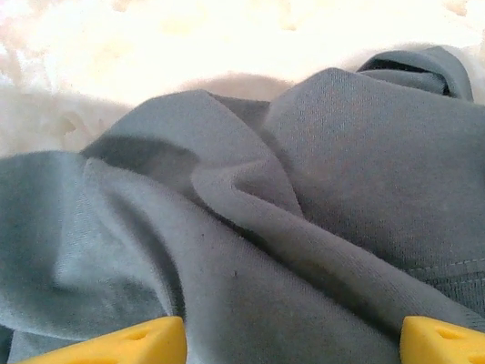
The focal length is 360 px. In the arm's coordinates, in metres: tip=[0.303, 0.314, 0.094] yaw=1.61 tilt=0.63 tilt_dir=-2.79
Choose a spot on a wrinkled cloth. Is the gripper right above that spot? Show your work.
Wrinkled cloth: pixel (364, 177)
Going straight down, the gripper lands at: (293, 334)
Offset right in the picture ≈ 0.019 m
Offset up in the picture ≈ 0.045 m
Picture right, in the arm's axes = (cos(yaw), sin(yaw)) = (cos(1.61), sin(1.61)) = (-0.039, 0.999)
Picture up, in the arm's axes = (-sin(yaw), cos(yaw)) = (-0.999, -0.039)
Move = offset right × picture right + offset up × picture up = 0.019 × (-0.039, 0.999) + 0.045 × (-0.999, -0.039) = (-0.046, 0.017) m
New position = tip + move = (0.303, 0.314) + (-0.046, 0.017) = (0.257, 0.331) m
Length of the move = √((-0.046)² + 0.017²) = 0.049 m
Lined up (within 0.02 m)? 0.049 ≥ 0.02, so no
